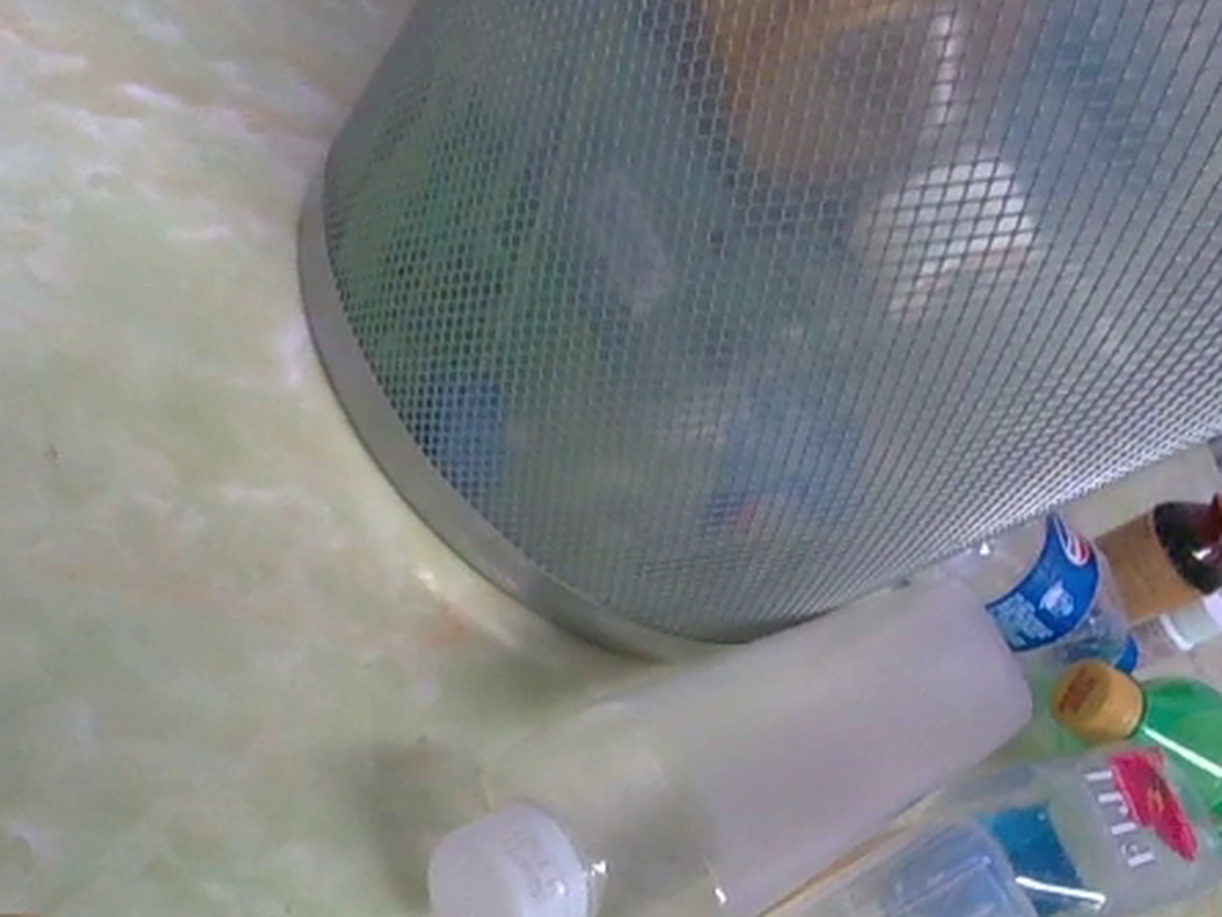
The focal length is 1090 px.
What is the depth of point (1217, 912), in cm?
47.3
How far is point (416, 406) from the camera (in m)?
0.272
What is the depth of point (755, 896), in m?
0.223
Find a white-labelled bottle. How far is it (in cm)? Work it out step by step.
Location: (678, 805)
Edge pixels: (670, 677), (780, 898)
Apparent span = √((780 − 670)² + (898 − 677)²) = 247 px
Physical span ≈ 5.5 cm
Depth = focal length × physical span / apparent span = 1090 × 5.5 / 247 = 24.3 cm
